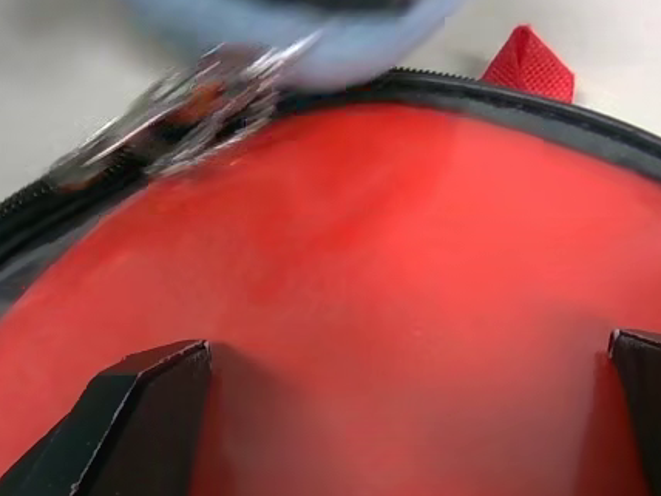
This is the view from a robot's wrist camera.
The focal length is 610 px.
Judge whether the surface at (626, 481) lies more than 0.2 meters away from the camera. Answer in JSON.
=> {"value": false}
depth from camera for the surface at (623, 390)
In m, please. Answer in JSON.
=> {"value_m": 0.095}
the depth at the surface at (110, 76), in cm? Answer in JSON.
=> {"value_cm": 13.6}
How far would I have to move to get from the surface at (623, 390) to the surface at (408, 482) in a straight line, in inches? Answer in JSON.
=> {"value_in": 1.5}
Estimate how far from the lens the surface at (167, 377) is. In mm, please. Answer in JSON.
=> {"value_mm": 81}
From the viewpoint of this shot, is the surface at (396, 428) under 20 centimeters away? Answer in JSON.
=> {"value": true}
